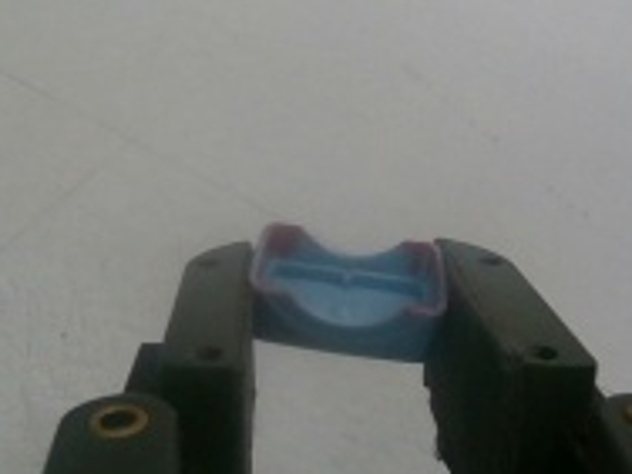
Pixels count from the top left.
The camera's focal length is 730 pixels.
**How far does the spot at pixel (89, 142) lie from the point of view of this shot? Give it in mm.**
189 millimeters

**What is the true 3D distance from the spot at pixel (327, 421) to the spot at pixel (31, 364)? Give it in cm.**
6 centimeters

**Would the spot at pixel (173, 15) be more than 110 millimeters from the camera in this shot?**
yes

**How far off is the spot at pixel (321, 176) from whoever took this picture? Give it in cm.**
20 centimeters

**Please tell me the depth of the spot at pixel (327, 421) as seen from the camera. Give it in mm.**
147 millimeters

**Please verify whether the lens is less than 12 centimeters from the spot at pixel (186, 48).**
no

